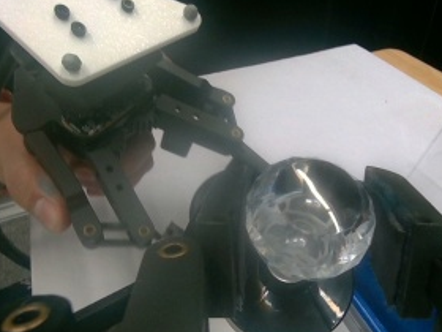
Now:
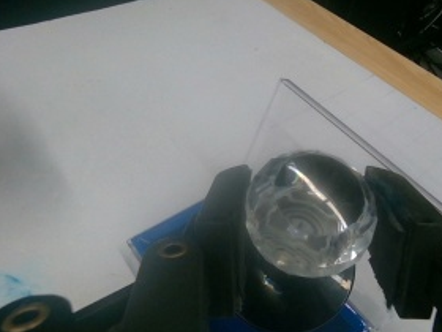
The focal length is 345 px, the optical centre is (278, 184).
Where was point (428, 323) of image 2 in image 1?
out of view
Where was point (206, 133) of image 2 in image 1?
[351, 166]
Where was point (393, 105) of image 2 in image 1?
out of view
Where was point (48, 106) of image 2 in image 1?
hidden
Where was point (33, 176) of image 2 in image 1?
hidden
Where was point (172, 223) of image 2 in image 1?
hidden
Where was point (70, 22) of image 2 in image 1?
[234, 74]
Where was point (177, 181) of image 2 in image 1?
hidden
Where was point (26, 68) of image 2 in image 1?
hidden
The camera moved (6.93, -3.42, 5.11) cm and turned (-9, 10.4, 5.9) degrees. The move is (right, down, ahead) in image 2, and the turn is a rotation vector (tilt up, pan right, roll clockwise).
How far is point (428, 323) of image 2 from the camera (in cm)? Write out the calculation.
In image 1: out of view, so can't triangulate
Depth ≈ 21.8 cm
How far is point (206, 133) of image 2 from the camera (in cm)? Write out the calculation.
In image 1: (351, 166)
Lens distortion: small
With the camera's turn undone = (351, 166) rotated by (9, -10.4, -5.9) degrees = (283, 107)
Disparity in x = 283 - 206 = 77 px
Pixels from centre = 283 - 278 = 5 px
Depth = (focal length × move right - pixels from centre × move ahead) / disparity = (345 × 6.93 - 5 × 5.11) / 77 = (2390.85 - 25.55) / 77 = 2365.3 / 77 = 30.7 cm
